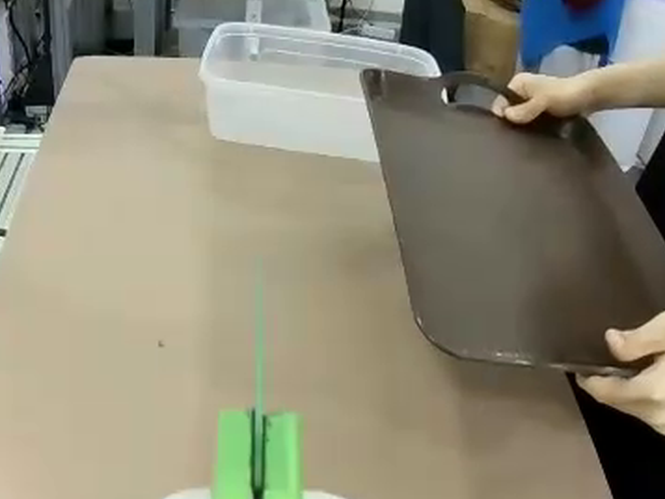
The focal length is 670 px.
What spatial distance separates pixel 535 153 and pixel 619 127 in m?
2.196

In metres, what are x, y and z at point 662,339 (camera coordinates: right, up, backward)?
(0.231, -0.060, -0.424)

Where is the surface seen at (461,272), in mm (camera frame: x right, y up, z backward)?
(99, -17, -505)

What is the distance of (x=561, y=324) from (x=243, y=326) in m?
0.305

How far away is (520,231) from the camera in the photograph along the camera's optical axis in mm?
570

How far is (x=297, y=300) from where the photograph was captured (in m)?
0.680

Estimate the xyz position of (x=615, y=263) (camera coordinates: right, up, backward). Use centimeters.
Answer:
(25.8, -1.1, -57.0)

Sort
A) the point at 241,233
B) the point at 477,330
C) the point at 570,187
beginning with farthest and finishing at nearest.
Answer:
1. the point at 241,233
2. the point at 570,187
3. the point at 477,330

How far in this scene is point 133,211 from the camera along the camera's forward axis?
0.747 metres

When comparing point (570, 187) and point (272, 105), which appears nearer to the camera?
point (570, 187)

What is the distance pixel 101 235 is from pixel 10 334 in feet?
0.549

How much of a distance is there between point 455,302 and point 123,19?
251.8cm

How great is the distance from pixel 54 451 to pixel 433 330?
31.9 cm

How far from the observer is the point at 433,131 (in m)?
0.677

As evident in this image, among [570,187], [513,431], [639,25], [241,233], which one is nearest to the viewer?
[513,431]

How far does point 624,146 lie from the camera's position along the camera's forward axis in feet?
8.762

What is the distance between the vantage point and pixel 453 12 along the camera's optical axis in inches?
107.85

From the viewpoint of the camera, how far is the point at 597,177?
2.222 feet

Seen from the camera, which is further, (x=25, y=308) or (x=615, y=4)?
(x=615, y=4)

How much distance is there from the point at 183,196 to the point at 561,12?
174.4 centimetres

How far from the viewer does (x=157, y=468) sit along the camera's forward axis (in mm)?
506

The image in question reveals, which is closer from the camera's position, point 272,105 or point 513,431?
point 513,431

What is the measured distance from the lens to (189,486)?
0.500m
